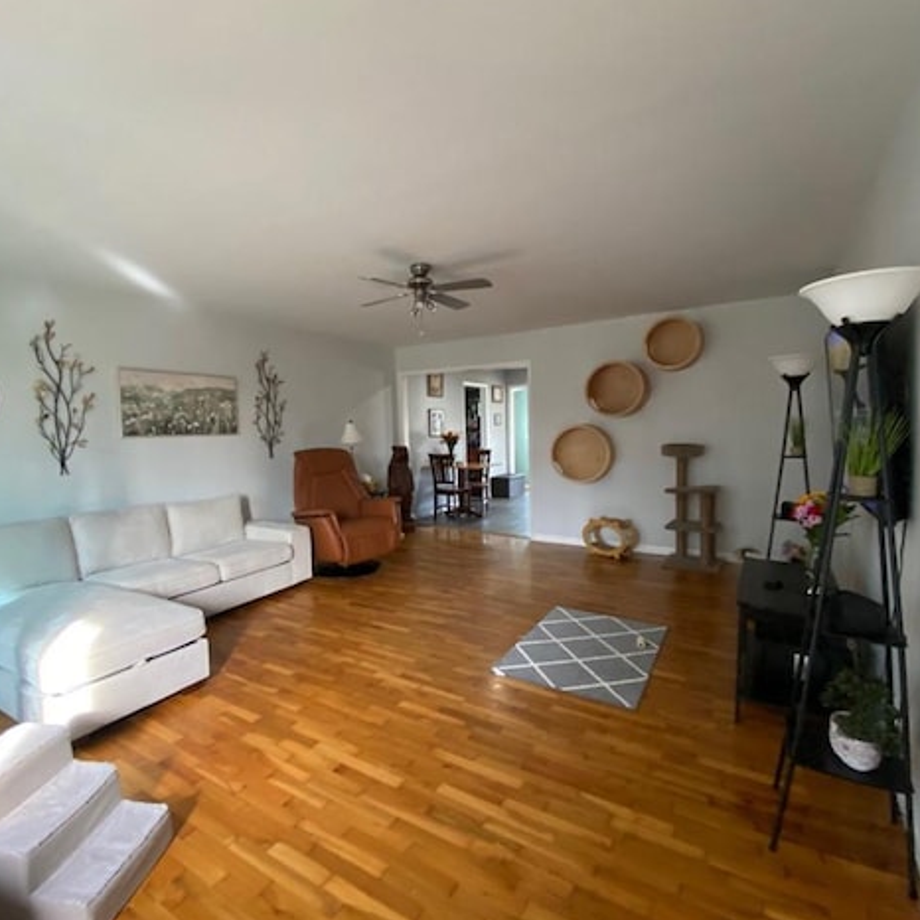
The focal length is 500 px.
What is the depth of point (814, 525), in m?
2.068
